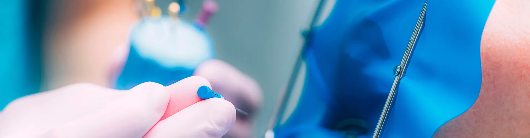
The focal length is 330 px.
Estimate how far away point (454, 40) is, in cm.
15.2
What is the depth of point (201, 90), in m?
0.14
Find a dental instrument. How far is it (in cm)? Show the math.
Pixel: (212, 94)
Edge pixels: (198, 89), (248, 113)
Apparent size = √((248 - 198)² + (113 - 89)²) = 55 px
Actual size ≈ 2.4 cm
Depth = focal length × actual size / apparent size = 330 × 2.4 / 55 = 14.4 cm
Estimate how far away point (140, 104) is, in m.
0.13
